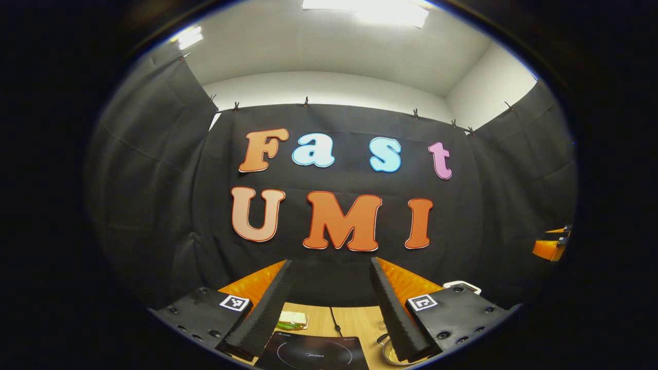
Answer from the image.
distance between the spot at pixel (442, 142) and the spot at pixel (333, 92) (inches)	73.7
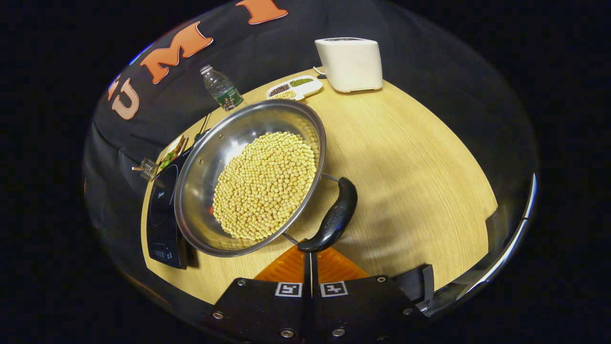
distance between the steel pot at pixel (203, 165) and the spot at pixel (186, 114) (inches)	23.8
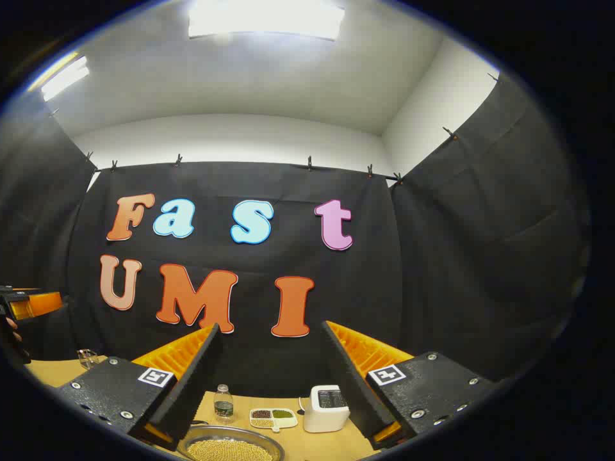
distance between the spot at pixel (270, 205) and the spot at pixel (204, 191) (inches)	14.1
